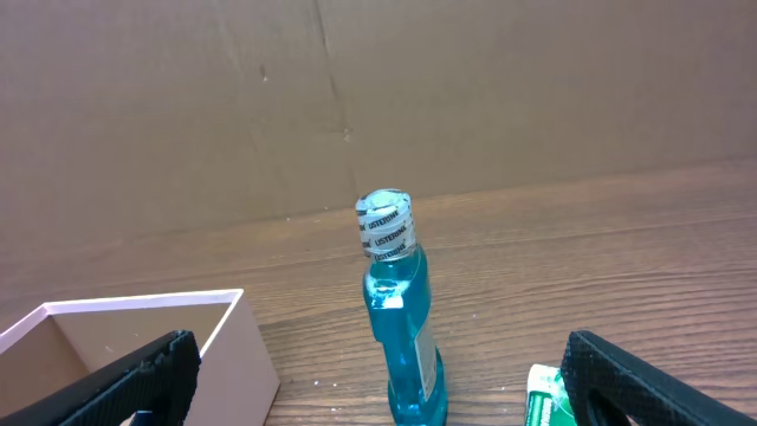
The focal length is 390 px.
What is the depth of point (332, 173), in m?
0.620
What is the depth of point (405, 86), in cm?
55.1
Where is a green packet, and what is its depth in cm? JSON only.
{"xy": [548, 402], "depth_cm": 24.5}
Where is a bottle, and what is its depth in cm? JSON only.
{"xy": [395, 279], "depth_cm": 20.5}
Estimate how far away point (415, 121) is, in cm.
57.3
